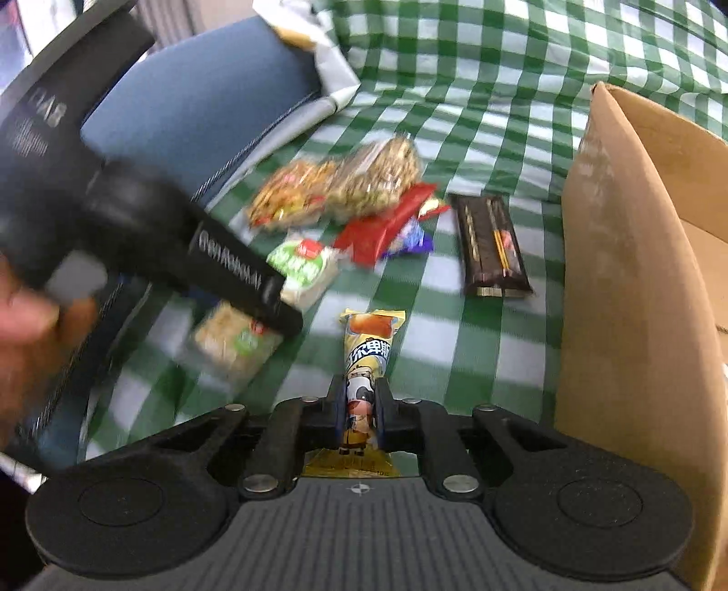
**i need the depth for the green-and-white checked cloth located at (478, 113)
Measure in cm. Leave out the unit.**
38.6

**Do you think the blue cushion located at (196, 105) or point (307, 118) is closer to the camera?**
blue cushion located at (196, 105)

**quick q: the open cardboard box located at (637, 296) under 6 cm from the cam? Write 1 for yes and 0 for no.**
0

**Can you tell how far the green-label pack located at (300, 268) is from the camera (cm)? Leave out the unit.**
21.7

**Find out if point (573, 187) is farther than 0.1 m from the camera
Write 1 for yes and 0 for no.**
1

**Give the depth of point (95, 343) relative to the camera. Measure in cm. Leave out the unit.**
20.0

